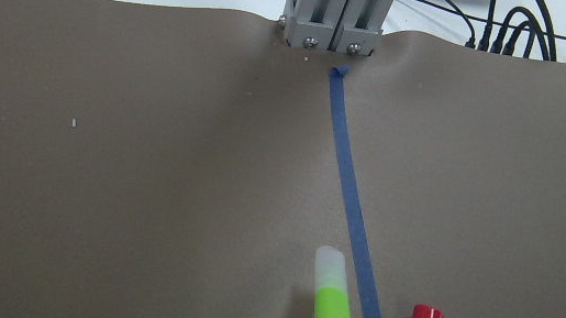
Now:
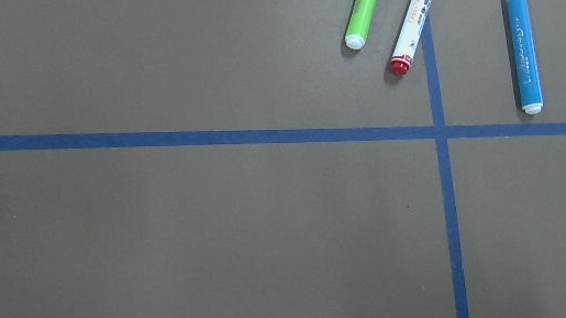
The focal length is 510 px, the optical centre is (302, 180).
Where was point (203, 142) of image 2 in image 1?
out of view
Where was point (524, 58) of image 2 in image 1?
out of view
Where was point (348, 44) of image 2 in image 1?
out of view
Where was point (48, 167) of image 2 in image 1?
out of view
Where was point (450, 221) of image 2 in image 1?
out of view
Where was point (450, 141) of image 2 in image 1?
out of view
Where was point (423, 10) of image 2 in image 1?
out of view
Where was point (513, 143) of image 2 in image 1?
out of view
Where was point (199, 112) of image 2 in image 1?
out of view
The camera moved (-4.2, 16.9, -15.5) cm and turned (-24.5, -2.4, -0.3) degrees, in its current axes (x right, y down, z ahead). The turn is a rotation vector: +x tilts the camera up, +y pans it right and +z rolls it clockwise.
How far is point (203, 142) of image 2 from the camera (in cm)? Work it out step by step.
In image 1: out of view, so can't triangulate
Depth by eye: about 36.0 cm
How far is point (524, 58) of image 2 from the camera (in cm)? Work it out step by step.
In image 1: out of view, so can't triangulate
Depth by eye: about 41.3 cm
